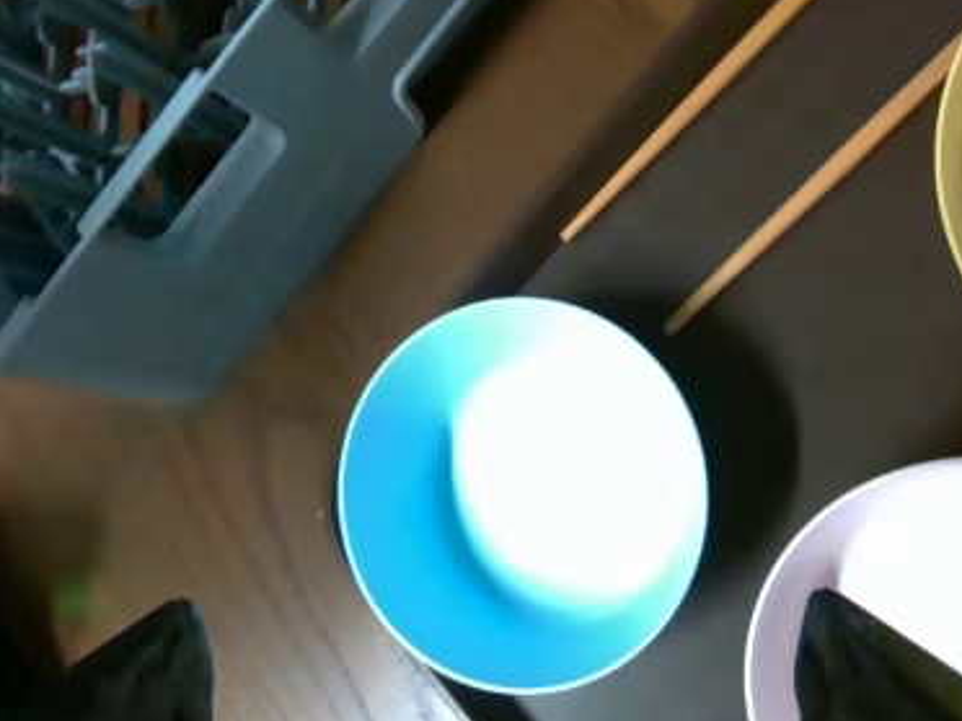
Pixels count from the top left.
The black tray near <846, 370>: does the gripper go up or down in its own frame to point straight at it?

Down

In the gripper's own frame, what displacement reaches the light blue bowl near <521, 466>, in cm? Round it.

Right: 1 cm, down: 9 cm and forward: 19 cm

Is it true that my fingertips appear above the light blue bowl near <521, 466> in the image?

Nope

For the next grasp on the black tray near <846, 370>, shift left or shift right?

Right

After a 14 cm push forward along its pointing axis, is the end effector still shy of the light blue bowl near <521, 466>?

Yep

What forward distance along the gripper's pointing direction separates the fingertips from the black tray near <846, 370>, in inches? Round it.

7 in

